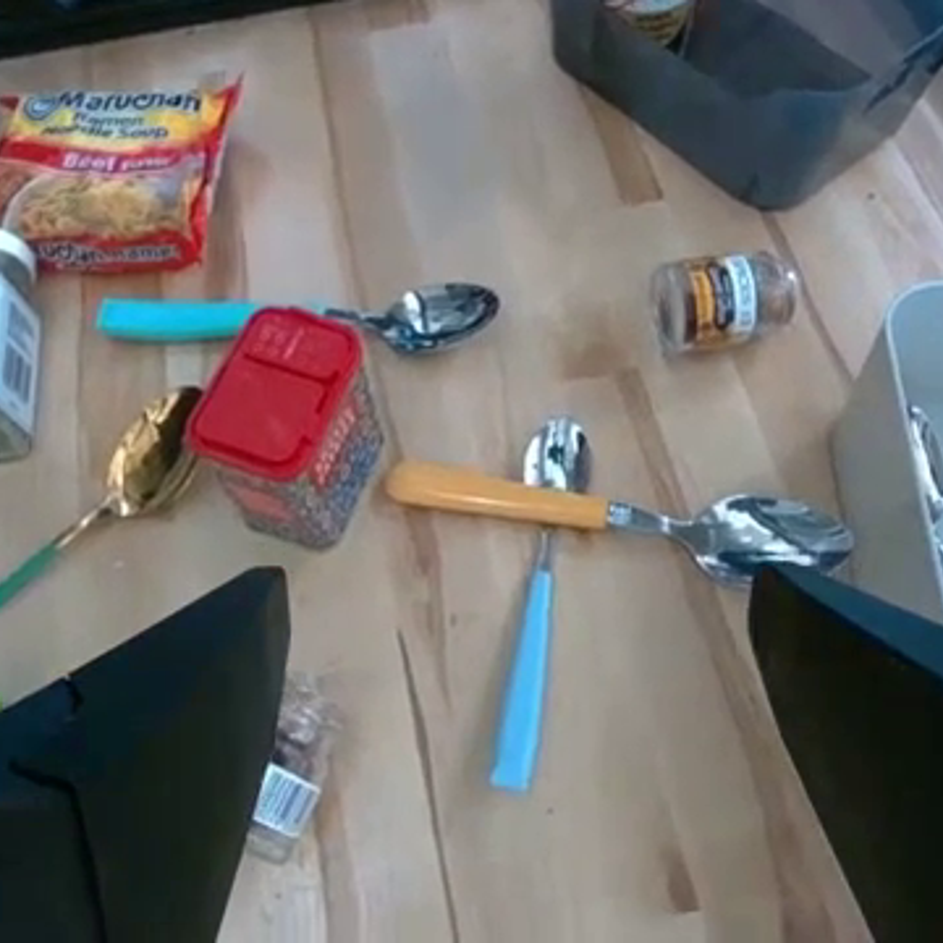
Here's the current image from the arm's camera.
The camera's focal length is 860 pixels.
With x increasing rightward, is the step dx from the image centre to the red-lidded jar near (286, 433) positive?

No.

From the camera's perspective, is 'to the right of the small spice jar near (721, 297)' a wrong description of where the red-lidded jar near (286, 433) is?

Yes.

